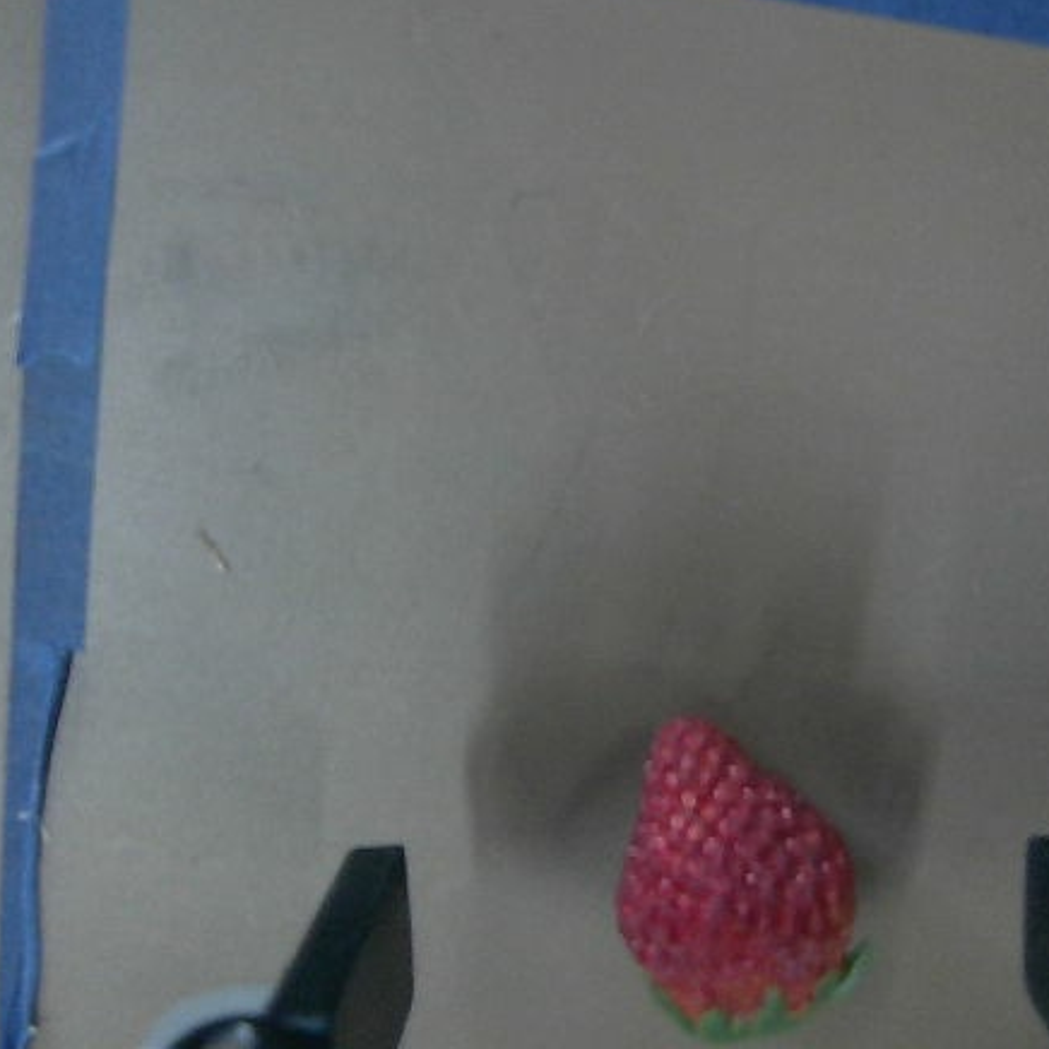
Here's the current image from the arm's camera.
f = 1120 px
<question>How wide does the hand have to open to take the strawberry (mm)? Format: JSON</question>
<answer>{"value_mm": 32}</answer>
